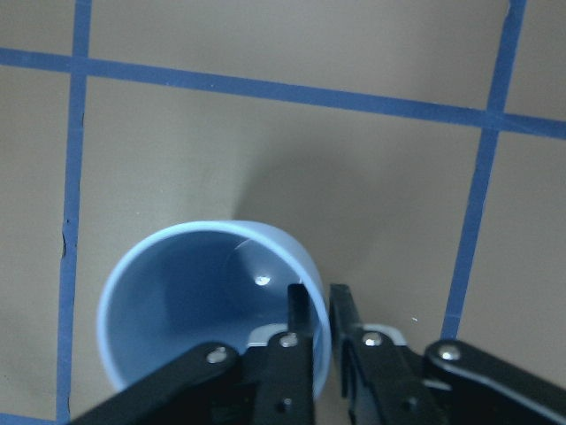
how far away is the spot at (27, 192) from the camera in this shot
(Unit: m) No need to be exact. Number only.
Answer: 0.25
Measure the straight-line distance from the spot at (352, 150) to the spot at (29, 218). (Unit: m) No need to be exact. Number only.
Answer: 0.20
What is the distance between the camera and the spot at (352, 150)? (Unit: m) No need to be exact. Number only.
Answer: 0.24
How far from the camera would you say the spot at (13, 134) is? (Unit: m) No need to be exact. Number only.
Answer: 0.25
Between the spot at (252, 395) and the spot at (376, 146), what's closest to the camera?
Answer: spot at (252, 395)
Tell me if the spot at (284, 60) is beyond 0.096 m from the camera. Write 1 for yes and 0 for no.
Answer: 1
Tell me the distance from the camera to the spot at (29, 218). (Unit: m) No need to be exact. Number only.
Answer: 0.26
